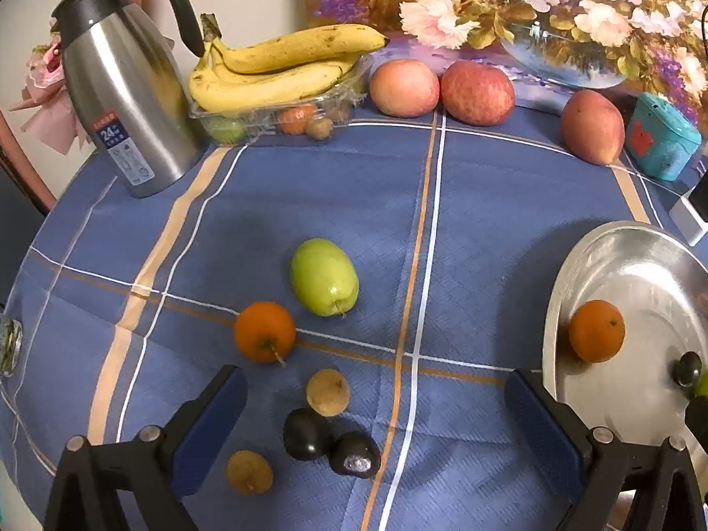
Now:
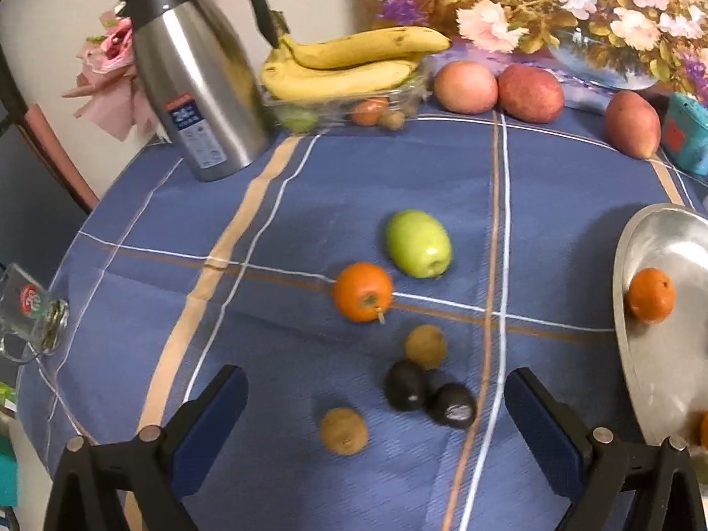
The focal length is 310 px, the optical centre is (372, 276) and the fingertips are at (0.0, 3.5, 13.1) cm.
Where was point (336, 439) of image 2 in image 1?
[241, 481]
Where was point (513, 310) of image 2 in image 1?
[428, 350]
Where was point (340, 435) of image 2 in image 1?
[245, 479]
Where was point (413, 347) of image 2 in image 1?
[313, 393]
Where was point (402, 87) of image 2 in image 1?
[328, 92]
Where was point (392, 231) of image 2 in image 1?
[296, 264]
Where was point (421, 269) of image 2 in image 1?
[324, 307]
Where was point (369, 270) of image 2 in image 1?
[266, 311]
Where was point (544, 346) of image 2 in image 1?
[462, 389]
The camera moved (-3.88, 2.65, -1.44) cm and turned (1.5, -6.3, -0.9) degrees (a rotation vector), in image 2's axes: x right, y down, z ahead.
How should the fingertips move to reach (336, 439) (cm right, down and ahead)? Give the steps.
Same point in image 1: (241, 481)
Lens distortion: too large to triangulate
Estimated depth ≈ 14.4 cm
Right of the camera ≈ -1.9 cm
Down from the camera ≈ 8.4 cm
From the fingertips = (right, down, depth) - fingertips = (-1.9, 8.4, 14.4) - (0.0, 3.5, 13.1) = (-1.9, 4.9, 1.3) cm
Is that point where the fingertips would close? no
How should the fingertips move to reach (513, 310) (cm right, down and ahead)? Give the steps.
Same point in image 1: (428, 350)
Lens distortion: small
With the camera's turn undone = (428, 350) rotated by (-1.5, 6.3, 0.9) degrees = (463, 362)
Parallax in y = 362 - 310 = 52 px
Pixels from centre = 362 - 276 = 86 px
Depth = (focal length * move down - pixels from centre * move ahead) / parallax = (310 * 2.65 - 86 * (-1.44)) / 52 = (821.5 - (-123.84)) / 52 = 945.34 / 52 = 18.2 cm
Right of the camera ≈ 8.9 cm
Down from the camera ≈ 2.2 cm
From the fingertips = (right, down, depth) - fingertips = (8.9, 2.2, 18.2) - (0.0, 3.5, 13.1) = (8.9, -1.3, 5.1) cm
Is that point where the fingertips would close? no
